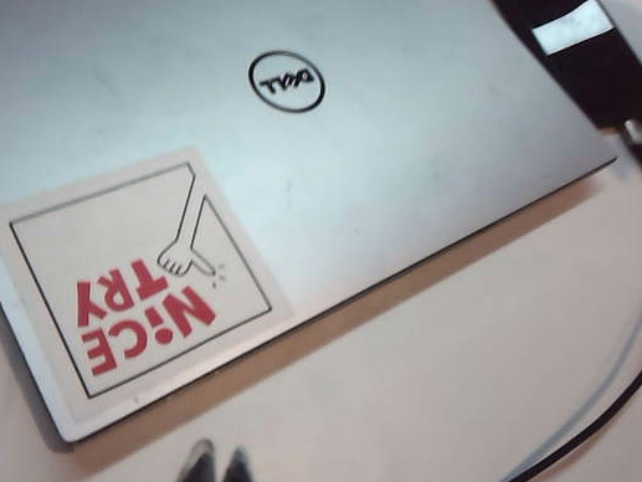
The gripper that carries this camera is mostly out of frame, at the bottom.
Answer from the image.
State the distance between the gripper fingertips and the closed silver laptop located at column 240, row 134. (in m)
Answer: about 0.194 m
